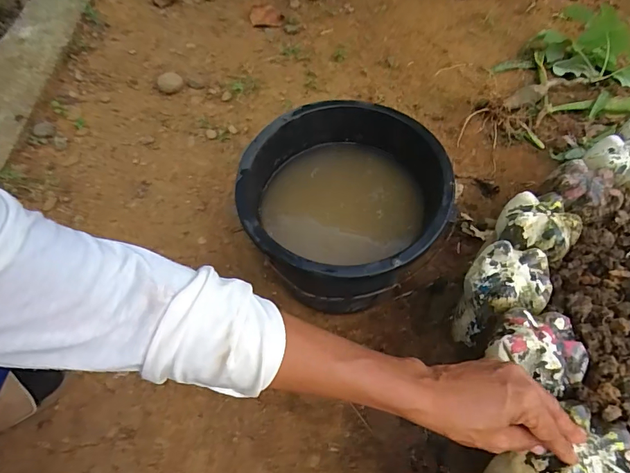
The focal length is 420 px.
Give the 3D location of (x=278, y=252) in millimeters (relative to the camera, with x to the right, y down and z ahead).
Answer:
(-39, 18, 472)

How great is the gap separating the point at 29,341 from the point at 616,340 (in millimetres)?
507

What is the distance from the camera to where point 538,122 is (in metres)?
0.88

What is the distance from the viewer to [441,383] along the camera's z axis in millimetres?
322

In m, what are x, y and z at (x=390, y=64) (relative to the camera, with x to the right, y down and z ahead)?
(0.187, -0.422, 1.022)

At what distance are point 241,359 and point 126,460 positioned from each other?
0.36 metres

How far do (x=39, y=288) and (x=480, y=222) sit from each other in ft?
2.19

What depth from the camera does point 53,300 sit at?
243 mm

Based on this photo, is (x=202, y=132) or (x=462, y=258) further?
(x=202, y=132)

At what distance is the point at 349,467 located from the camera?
53.0 centimetres

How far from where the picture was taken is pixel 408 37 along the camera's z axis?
110.6cm

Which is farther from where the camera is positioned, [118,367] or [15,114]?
[15,114]

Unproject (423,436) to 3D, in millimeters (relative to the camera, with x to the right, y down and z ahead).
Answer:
(143, 264, 547)

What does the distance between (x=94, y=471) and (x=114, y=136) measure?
63.1 centimetres

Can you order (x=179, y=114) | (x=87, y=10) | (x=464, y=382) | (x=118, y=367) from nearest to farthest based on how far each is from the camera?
(x=118, y=367), (x=464, y=382), (x=179, y=114), (x=87, y=10)

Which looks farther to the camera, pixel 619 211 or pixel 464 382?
pixel 619 211

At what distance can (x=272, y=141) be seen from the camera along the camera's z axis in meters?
0.58

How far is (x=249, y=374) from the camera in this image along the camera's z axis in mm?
295

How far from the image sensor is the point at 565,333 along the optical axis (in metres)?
0.41

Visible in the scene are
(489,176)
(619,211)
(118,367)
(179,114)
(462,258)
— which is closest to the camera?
(118,367)

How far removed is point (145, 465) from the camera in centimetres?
53.2

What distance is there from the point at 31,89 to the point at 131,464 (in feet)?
2.64

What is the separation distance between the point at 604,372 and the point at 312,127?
468 millimetres
